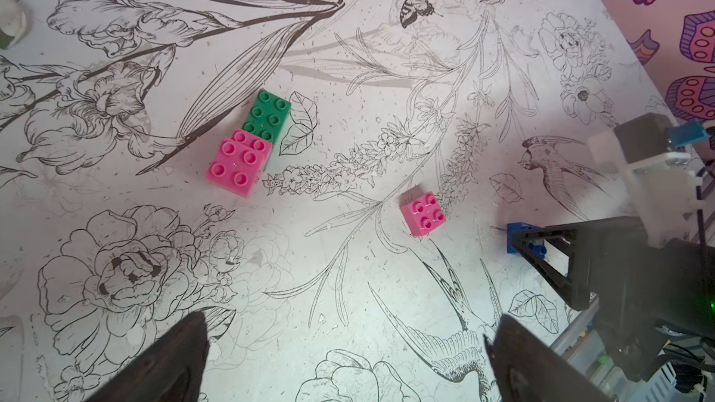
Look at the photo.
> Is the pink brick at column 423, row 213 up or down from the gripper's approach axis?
Move the gripper down.
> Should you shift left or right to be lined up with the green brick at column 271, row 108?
My answer: left.
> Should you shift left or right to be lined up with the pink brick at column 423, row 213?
My answer: right.
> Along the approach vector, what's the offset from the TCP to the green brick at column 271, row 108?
Roughly 0.198 m.
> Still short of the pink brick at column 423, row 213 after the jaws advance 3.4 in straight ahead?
Yes
